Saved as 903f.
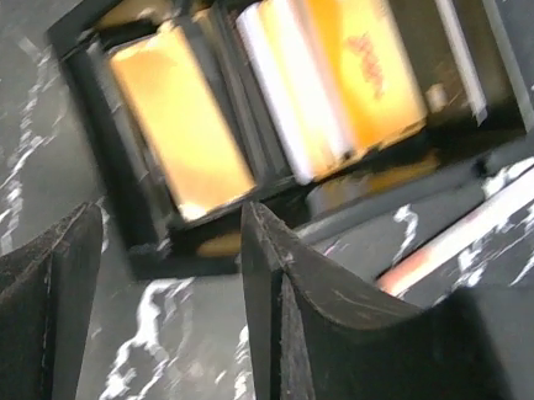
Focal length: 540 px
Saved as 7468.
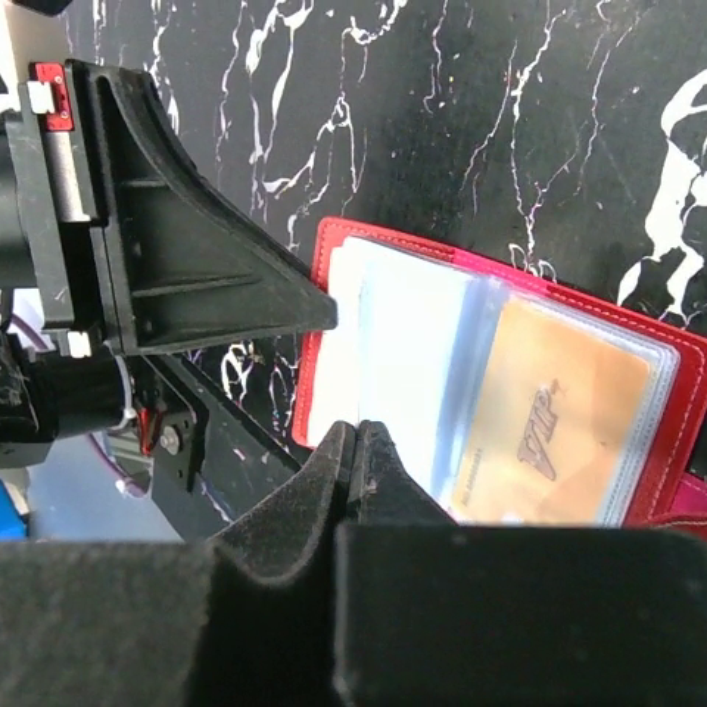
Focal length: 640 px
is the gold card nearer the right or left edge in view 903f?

left

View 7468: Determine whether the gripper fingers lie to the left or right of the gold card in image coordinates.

left

